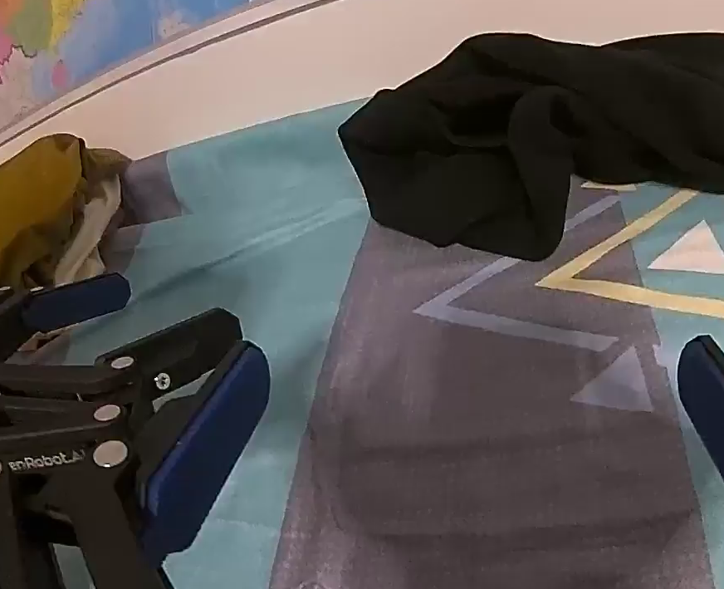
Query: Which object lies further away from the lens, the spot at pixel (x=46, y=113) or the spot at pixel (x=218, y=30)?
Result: spot at pixel (x=46, y=113)
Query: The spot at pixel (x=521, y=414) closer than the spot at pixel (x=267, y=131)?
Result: yes
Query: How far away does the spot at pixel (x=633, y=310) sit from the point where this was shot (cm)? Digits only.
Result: 15.4
